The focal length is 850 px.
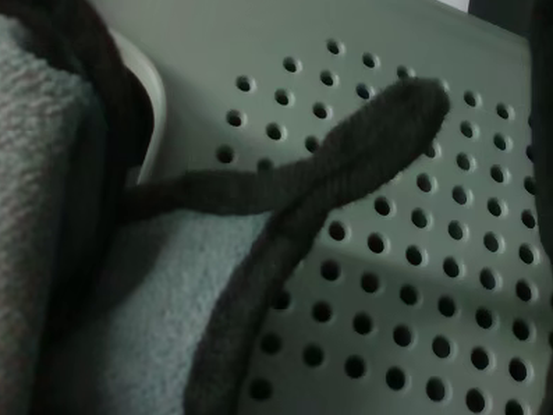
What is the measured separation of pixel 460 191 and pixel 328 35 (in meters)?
0.049

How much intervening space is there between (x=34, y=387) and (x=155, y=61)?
8.1 cm

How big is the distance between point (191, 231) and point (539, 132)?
103 millimetres

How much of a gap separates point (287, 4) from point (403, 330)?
82mm

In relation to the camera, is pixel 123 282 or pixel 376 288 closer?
pixel 123 282

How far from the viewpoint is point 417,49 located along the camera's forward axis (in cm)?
21.2

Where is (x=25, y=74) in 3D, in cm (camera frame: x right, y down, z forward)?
(-3.8, -2.0, 13.2)

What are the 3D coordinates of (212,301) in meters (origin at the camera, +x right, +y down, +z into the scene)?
(-0.010, 0.015, 0.138)

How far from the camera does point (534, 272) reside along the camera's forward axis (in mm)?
197

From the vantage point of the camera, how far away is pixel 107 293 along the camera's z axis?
14.4 cm

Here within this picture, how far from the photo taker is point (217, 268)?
143mm

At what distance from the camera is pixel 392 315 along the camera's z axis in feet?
0.598

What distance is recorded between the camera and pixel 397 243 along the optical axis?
0.189 m

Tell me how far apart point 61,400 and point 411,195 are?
9.4 cm

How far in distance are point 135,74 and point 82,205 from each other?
0.147 ft

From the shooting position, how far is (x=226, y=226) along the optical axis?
14.8 cm

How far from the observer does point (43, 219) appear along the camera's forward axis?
0.429ft

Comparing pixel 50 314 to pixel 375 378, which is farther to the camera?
pixel 375 378

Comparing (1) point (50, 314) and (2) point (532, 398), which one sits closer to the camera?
(1) point (50, 314)

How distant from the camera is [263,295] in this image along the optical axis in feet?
0.452

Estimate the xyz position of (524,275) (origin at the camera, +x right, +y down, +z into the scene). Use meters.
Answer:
(0.058, 0.016, 0.196)
